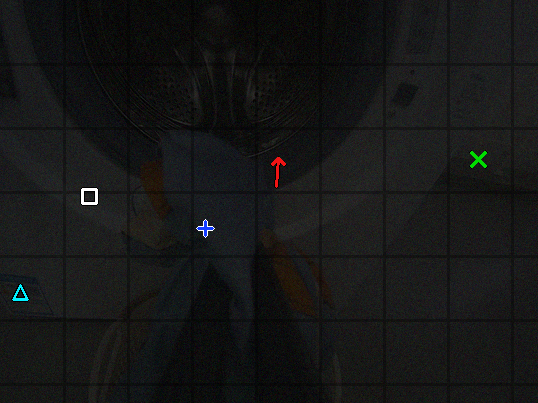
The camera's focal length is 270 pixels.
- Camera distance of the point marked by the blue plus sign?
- 84 mm
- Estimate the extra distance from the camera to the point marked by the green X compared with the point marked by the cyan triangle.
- 1269 mm
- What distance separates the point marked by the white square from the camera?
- 320 mm
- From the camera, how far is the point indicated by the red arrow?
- 353 mm
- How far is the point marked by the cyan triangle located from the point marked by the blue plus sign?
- 482 mm
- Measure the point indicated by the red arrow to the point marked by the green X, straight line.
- 1767 mm
